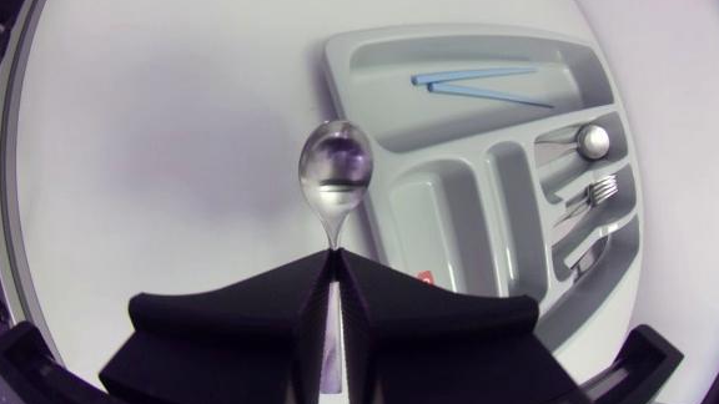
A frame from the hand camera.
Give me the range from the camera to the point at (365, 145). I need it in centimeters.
9.9 centimeters.
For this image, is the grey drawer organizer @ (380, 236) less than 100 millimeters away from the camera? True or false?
False.
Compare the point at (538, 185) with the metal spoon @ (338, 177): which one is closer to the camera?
The metal spoon @ (338, 177).
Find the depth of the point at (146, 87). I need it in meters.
0.146 meters.
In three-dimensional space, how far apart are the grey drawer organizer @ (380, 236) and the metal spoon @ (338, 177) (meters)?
0.069 meters.
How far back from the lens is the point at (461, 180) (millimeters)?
180 millimeters.
